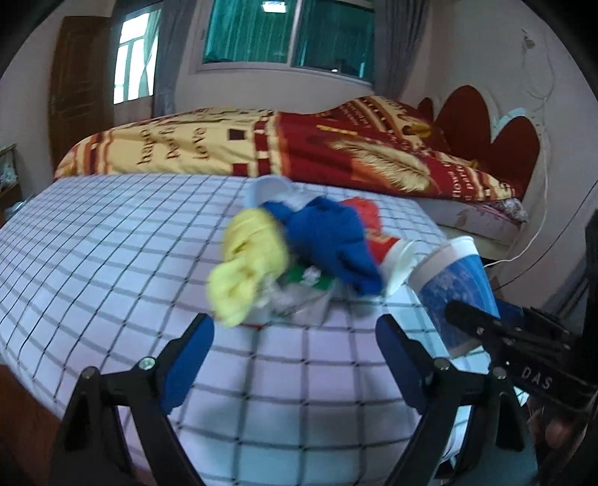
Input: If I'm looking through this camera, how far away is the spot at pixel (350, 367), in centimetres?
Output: 18.1 cm.
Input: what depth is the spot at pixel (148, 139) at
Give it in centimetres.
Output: 49.7 cm.
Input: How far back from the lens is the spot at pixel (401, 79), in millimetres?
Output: 1383 mm.
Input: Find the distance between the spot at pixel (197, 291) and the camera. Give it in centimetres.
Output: 23.2 cm.
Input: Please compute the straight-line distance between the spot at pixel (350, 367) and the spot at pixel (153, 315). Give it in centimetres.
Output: 19.6 cm.
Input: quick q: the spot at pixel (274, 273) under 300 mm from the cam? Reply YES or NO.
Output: YES.
